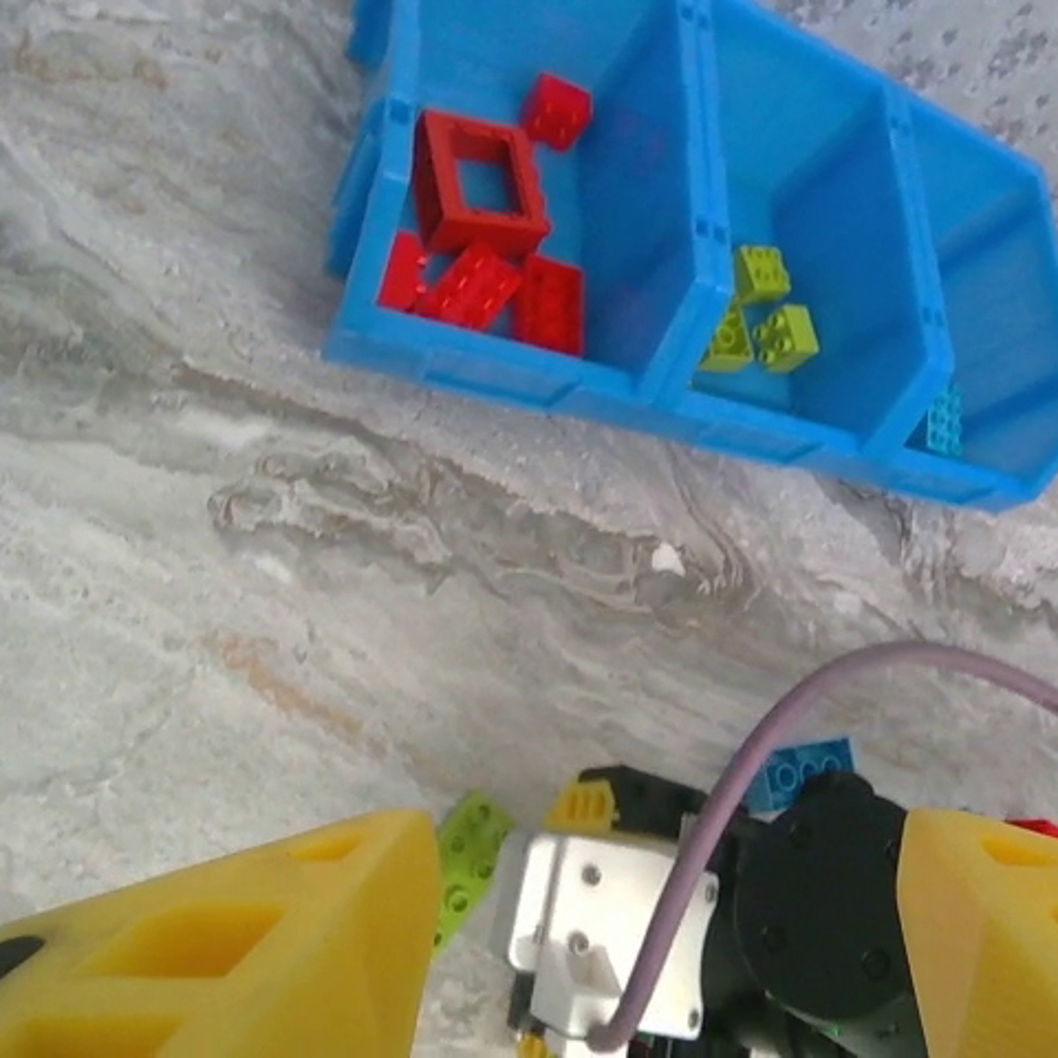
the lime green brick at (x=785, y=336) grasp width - 3.6 centimetres.
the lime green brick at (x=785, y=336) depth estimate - 53.2 centimetres.
